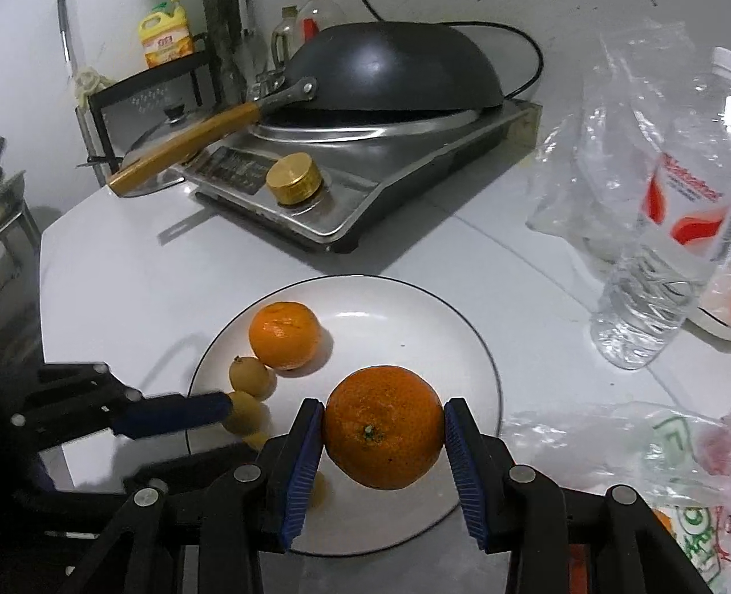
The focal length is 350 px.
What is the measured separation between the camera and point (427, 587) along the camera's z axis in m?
0.126

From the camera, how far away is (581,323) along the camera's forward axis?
23.8cm

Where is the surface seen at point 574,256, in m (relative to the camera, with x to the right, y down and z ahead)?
(0.200, -0.041, 0.294)

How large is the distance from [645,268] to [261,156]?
32.8 centimetres

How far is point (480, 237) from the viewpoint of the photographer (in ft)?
1.050

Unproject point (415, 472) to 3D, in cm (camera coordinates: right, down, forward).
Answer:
(1.6, 5.6, 10.2)

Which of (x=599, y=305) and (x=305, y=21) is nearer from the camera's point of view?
(x=599, y=305)

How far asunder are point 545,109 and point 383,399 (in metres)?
0.541

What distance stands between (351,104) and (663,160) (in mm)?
292

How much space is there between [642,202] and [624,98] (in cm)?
9.2

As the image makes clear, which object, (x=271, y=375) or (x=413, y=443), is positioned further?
(x=271, y=375)

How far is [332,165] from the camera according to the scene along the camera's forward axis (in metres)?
0.275

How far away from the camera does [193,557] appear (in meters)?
0.141

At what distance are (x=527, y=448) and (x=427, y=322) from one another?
0.100 m

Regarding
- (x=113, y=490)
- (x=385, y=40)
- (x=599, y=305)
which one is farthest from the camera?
(x=385, y=40)

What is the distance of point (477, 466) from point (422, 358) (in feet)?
0.458

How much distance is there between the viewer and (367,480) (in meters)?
0.103

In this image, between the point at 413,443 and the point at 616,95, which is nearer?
the point at 413,443

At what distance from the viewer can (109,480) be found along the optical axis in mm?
170

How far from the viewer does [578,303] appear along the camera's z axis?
25.3 cm

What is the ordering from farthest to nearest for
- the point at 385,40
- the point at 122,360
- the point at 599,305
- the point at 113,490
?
the point at 385,40 > the point at 122,360 > the point at 599,305 > the point at 113,490

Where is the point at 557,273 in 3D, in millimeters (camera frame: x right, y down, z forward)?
(169, -22, 278)

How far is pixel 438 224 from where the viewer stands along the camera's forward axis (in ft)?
1.107
